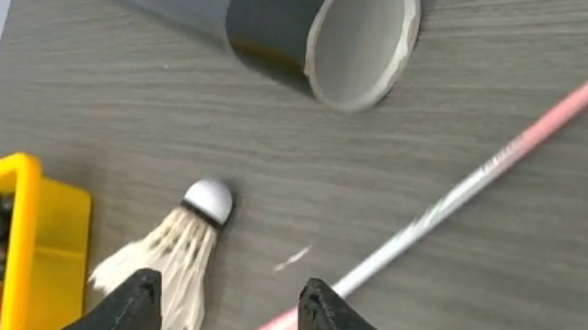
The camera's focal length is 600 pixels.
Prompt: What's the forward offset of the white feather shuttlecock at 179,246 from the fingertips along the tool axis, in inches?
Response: 4.3 in.

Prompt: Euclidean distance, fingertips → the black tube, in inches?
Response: 5.3 in.

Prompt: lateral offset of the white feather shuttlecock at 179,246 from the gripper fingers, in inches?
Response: Left by 1.1 in.

